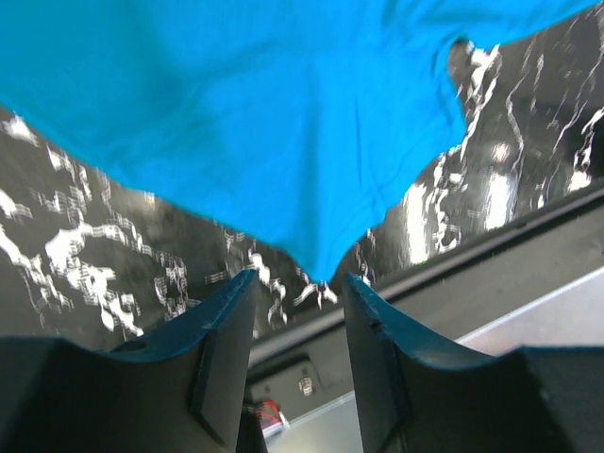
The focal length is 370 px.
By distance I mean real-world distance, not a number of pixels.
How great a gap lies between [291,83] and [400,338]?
0.172 metres

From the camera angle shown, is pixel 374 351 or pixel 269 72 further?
pixel 269 72

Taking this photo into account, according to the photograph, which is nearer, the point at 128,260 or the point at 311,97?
the point at 311,97

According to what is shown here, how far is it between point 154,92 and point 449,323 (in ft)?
1.247

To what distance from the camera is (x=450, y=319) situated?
41.7 centimetres

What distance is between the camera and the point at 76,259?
0.747 feet

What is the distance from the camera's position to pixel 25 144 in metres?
0.185

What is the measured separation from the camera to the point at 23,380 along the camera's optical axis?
3.1 cm

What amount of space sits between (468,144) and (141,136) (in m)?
0.235

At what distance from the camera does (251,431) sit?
0.332 meters

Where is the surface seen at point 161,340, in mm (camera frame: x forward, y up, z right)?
(75, -23, -29)

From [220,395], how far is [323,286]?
24.4cm

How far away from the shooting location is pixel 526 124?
29.6 cm

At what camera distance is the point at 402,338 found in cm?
7.9

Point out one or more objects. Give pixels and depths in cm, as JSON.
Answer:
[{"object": "metal rail", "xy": [528, 284], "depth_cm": 43.6}, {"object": "shirt", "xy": [265, 113], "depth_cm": 21.6}]

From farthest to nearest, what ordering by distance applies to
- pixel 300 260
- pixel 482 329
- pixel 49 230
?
1. pixel 482 329
2. pixel 300 260
3. pixel 49 230

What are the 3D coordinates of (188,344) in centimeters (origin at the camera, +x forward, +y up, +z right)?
(7.2, -2.2, -2.2)

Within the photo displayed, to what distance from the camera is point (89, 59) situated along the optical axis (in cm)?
17.4
